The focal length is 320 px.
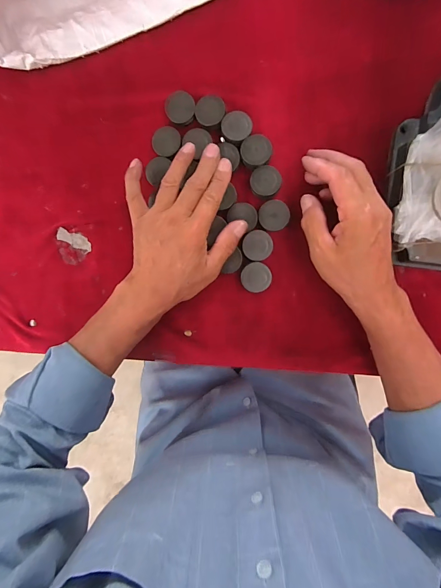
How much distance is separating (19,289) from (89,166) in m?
0.180

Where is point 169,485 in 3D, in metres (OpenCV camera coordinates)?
(-0.048, 0.179, 0.312)

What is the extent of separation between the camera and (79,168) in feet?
1.218

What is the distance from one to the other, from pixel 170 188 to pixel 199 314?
0.146 metres

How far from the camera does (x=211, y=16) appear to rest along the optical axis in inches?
12.85

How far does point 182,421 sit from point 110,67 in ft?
1.563

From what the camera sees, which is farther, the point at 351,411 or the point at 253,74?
the point at 351,411

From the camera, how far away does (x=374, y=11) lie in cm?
31.1

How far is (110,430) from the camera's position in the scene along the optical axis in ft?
3.846

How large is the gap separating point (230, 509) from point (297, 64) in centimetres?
45.2

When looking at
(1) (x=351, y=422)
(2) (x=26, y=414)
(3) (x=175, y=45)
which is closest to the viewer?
(2) (x=26, y=414)

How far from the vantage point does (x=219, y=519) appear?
29.3 cm

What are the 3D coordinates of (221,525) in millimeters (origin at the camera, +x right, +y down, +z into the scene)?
(1, 198, 287)

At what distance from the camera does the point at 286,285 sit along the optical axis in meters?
0.353

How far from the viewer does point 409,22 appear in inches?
12.22

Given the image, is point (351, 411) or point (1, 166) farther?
point (351, 411)

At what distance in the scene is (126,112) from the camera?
35.8 cm

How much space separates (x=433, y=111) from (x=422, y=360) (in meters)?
0.238

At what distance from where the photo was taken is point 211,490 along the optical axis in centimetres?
32.0

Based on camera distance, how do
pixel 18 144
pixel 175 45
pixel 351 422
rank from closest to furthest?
pixel 175 45
pixel 18 144
pixel 351 422

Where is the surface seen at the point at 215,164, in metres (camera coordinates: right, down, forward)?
(-0.005, -0.138, 0.326)

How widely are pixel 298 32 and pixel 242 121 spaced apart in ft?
0.365
